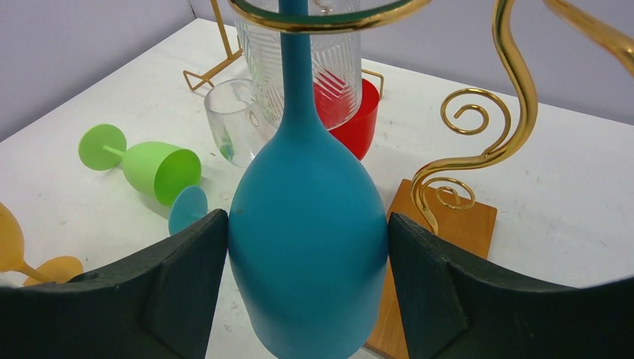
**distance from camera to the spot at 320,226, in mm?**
112 mm.

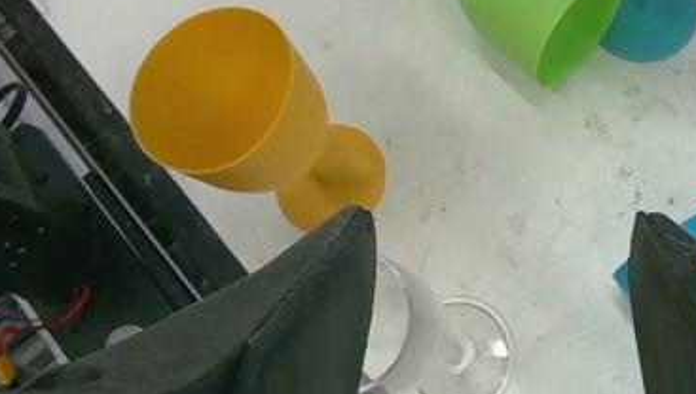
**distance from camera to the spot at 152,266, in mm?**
585 mm.

